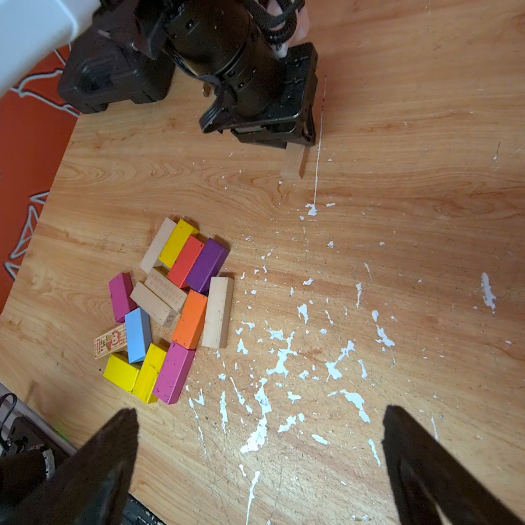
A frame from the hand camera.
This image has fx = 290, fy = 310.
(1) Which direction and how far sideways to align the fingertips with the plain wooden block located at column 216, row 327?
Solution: Left: 2.1 inches
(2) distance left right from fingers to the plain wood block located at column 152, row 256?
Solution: Left: 6.0 inches
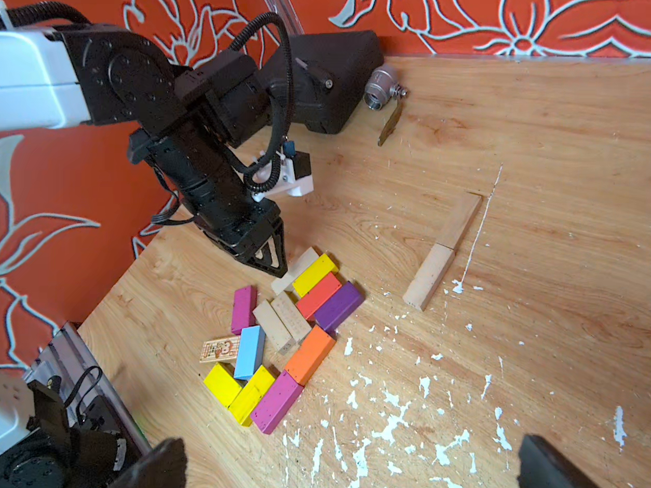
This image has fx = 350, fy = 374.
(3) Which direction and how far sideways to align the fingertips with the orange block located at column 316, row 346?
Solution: Left: 1.8 inches
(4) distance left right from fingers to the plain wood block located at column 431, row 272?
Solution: Right: 3.4 inches
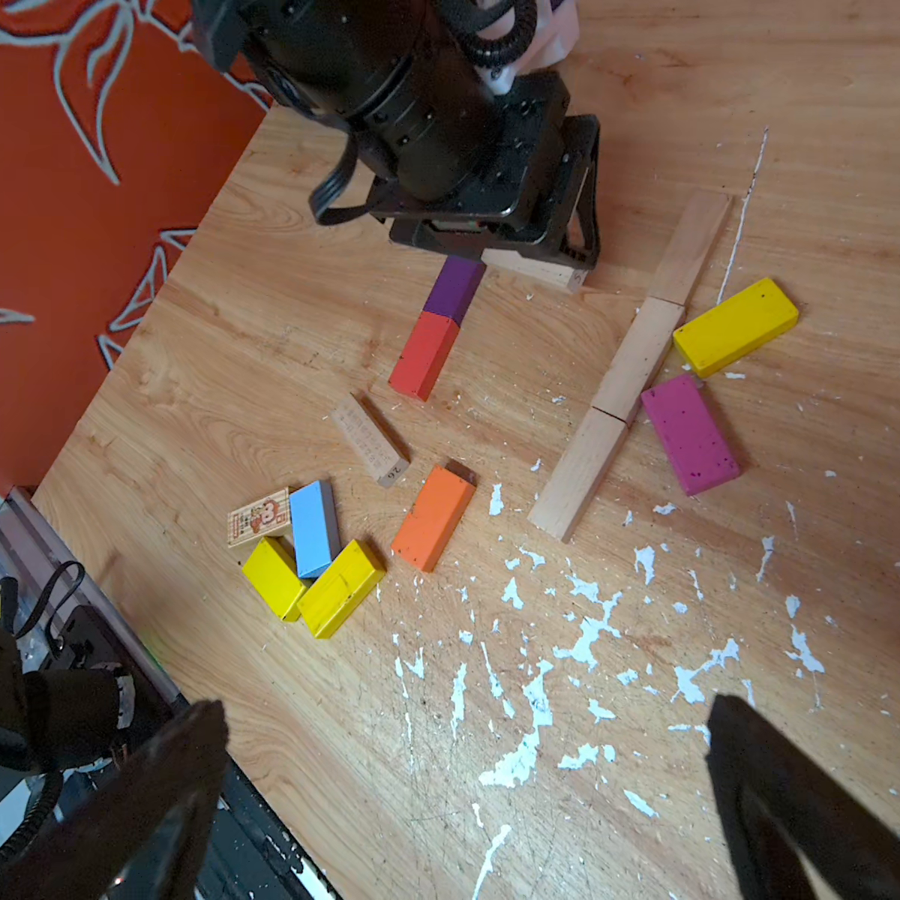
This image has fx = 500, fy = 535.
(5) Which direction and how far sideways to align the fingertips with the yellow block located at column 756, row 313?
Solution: Right: 6.4 inches
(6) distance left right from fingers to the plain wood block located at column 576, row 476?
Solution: Right: 2.4 inches
